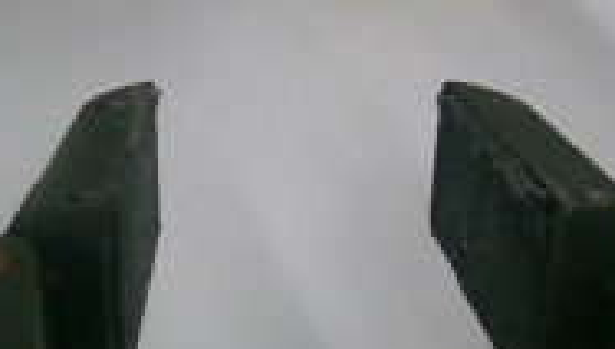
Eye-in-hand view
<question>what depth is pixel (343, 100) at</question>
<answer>22.1 cm</answer>
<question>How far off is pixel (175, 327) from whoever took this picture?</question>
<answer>18.9 cm</answer>
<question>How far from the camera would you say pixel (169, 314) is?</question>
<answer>19.1 cm</answer>
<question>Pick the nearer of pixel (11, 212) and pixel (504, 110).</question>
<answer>Pixel (504, 110)</answer>
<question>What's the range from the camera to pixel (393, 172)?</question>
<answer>20.6 cm</answer>
